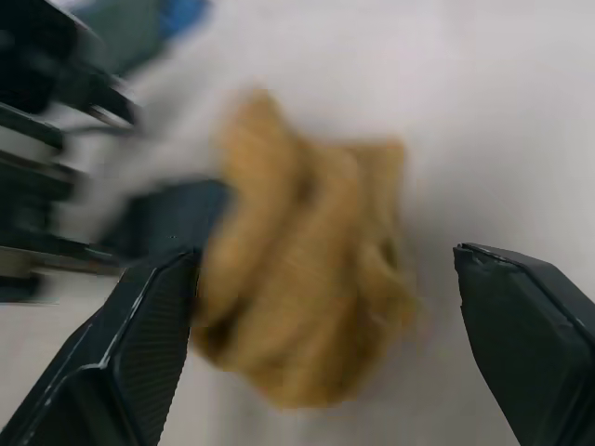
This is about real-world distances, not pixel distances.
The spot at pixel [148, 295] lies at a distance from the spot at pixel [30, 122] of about four inches.
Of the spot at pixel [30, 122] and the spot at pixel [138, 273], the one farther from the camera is the spot at pixel [30, 122].
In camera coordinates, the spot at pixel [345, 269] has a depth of three inches.
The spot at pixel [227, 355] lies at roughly three inches from the camera.
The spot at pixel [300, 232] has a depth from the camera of three inches.
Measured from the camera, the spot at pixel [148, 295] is three inches away.
